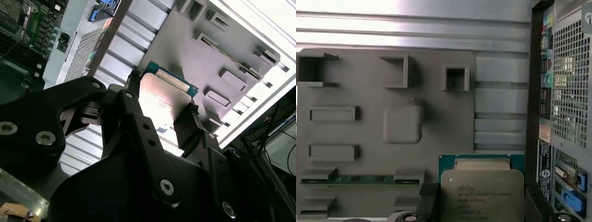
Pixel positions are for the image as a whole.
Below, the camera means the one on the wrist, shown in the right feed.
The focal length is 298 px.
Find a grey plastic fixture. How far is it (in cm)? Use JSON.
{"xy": [386, 121], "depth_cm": 23.1}
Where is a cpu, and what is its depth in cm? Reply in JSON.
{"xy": [481, 204], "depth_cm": 14.9}
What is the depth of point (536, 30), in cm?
36.9
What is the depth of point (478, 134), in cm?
38.1
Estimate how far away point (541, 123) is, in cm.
35.8
